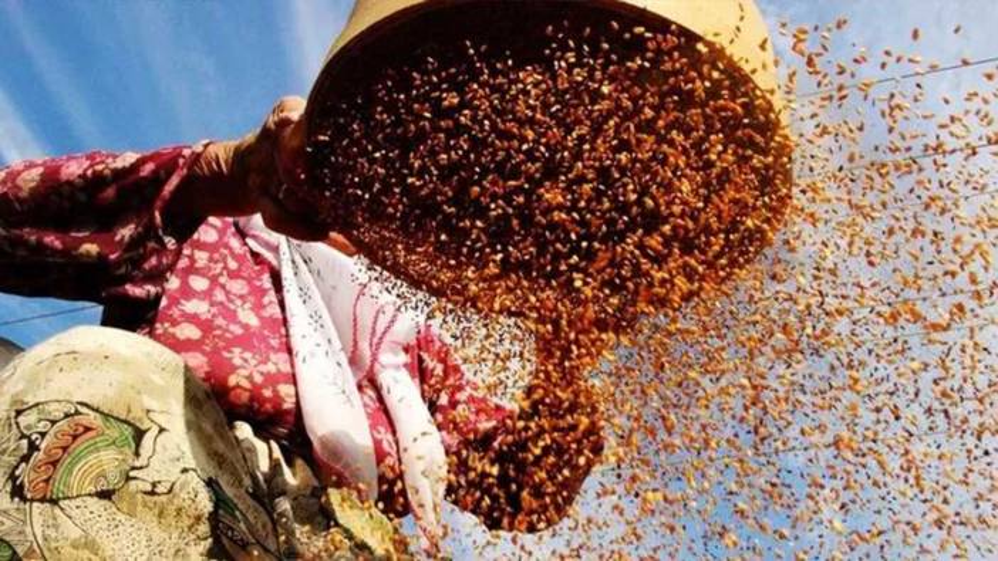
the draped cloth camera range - 8.7 ft.
